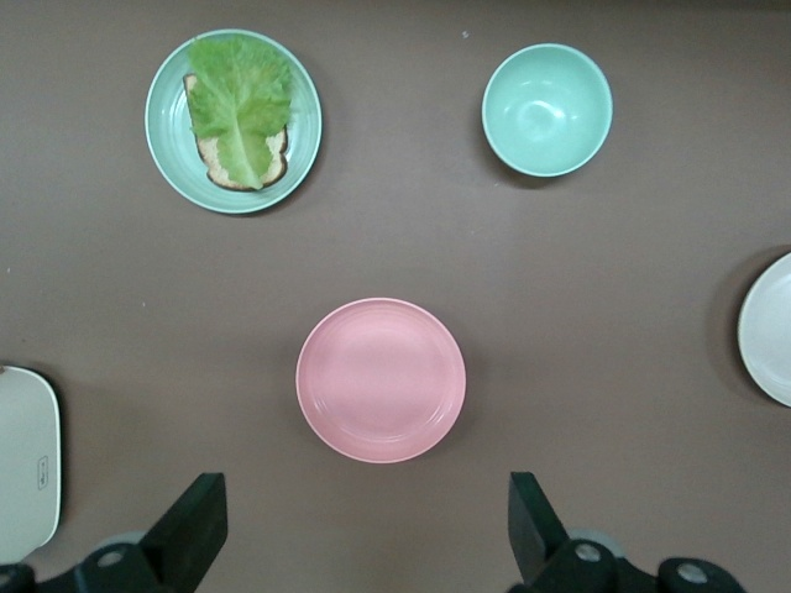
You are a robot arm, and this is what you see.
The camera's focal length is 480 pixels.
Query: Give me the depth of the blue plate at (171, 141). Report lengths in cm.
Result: 54.6 centimeters
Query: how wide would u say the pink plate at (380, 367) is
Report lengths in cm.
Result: 19.8 centimeters
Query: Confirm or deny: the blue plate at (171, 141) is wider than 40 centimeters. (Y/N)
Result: N
